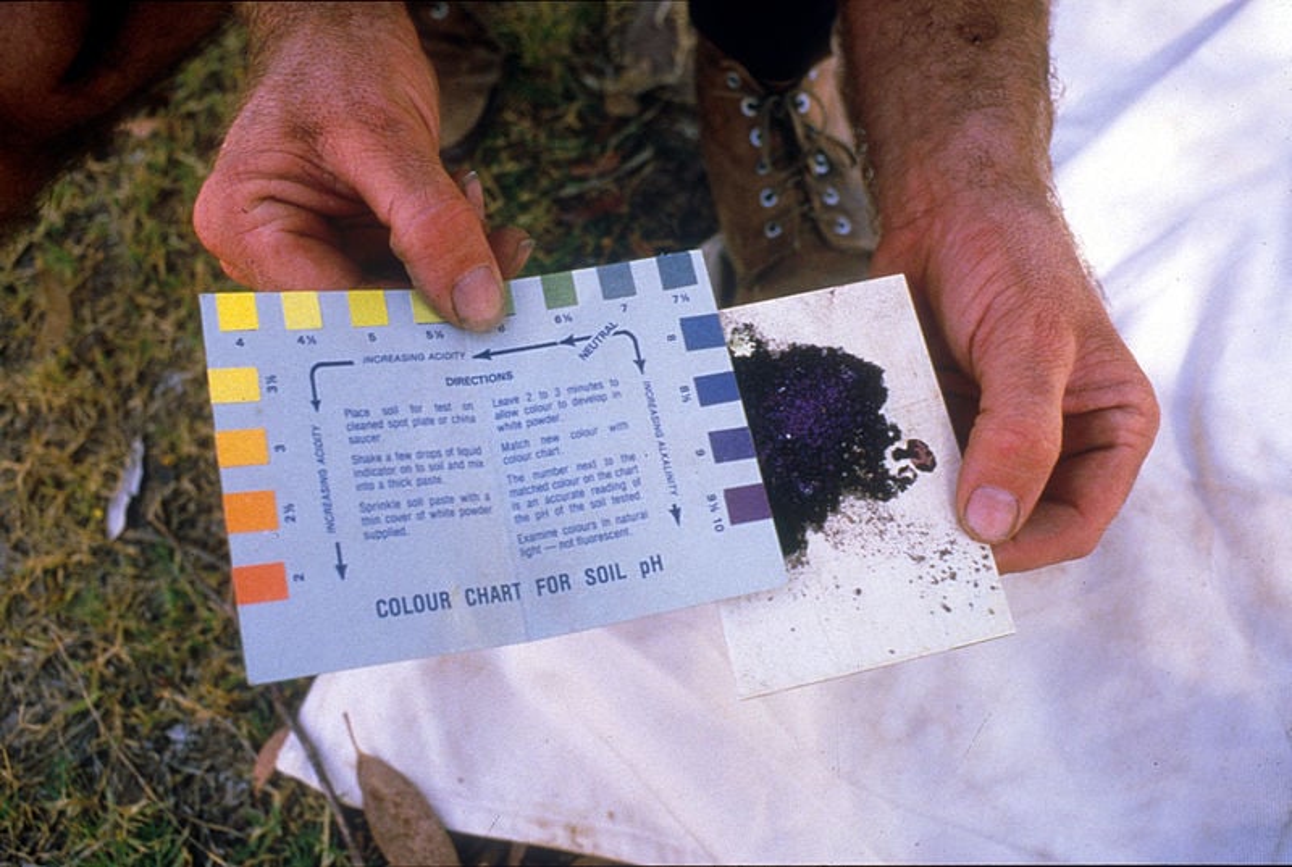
How wide should I open the fingers to get around the dark soil sample?

About 58 mm

How long would the color chart card be if I held it up to a ruler?

About 168 mm

Distance from camera: which is greater, the leather boot near (784, 178) or the color chart card?

The leather boot

